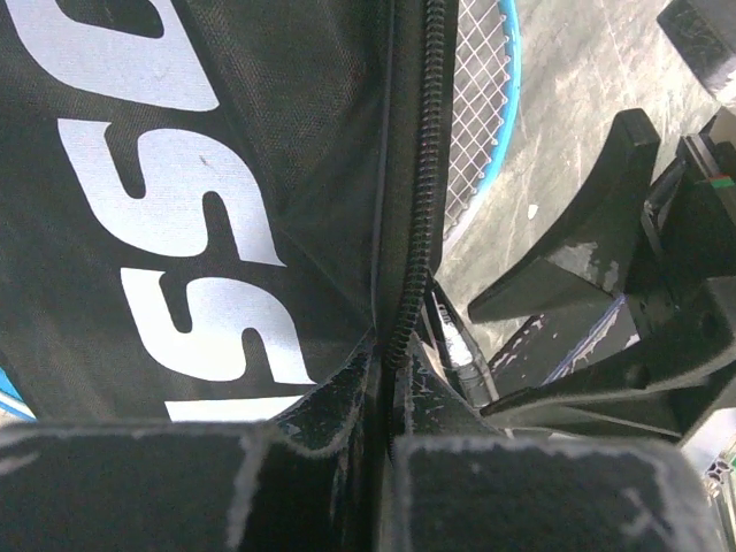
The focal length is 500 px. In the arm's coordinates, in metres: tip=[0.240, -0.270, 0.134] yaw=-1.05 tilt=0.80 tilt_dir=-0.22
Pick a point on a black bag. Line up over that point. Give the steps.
Black bag: at (160, 173)
Where the gripper would land: (276, 255)
Gap right in the image ≈ -0.042 m
Gap up in the image ≈ 0.041 m
Image right, in the arm's axes = (cos(yaw), sin(yaw)) = (cos(-1.05), sin(-1.05)) = (0.498, -0.867)
Image up, in the arm's axes = (-sin(yaw), cos(yaw)) = (0.867, 0.498)
Move = gap right × image right + gap up × image up = -0.042 × (0.498, -0.867) + 0.041 × (0.867, 0.498) = (0.015, 0.057) m
Goal = tip + move = (0.240, -0.270) + (0.015, 0.057) = (0.255, -0.213) m
Length of the move = √(0.015² + 0.057²) = 0.059 m
Lined up before the move (within 0.02 m)? 0.059 ≥ 0.02, so no
